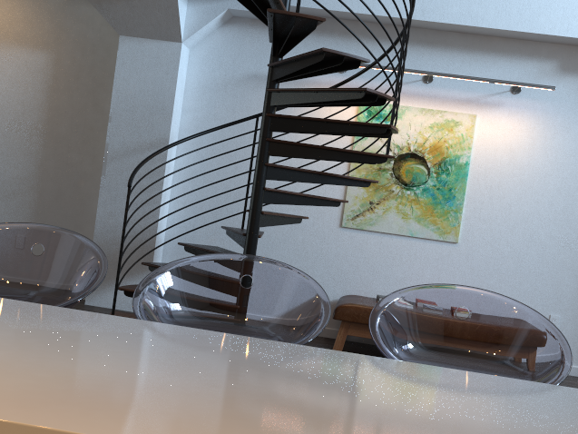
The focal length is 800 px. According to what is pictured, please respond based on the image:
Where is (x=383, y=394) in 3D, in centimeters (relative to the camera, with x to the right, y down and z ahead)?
(17, 32, 145)

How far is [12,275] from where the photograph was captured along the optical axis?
2.42 metres

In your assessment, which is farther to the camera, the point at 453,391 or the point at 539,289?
the point at 539,289

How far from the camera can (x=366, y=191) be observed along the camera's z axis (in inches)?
299

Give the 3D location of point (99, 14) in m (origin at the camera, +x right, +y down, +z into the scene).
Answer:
(-1.84, -1.97, 7.88)

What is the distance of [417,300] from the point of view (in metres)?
2.30

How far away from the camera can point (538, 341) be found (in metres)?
2.19

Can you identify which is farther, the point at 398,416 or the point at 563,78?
the point at 563,78

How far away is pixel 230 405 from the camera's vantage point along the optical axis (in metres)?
1.22

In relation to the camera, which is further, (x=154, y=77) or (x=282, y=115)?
(x=154, y=77)

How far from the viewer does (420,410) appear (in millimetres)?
1359

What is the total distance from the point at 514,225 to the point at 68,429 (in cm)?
687

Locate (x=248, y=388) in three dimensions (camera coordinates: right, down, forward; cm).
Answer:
(-7, 29, 135)

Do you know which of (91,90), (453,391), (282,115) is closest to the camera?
(453,391)

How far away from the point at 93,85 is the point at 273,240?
232cm

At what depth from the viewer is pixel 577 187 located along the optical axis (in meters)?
7.39

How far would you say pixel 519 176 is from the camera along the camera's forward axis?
7.44 meters

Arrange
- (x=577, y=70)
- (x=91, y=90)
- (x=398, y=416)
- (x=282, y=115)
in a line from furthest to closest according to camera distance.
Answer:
1. (x=91, y=90)
2. (x=577, y=70)
3. (x=282, y=115)
4. (x=398, y=416)

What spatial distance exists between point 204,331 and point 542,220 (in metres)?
6.12

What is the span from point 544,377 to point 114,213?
5964 millimetres

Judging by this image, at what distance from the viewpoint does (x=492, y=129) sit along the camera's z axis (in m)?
7.47

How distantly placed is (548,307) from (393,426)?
6.59m

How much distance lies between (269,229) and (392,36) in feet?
7.01
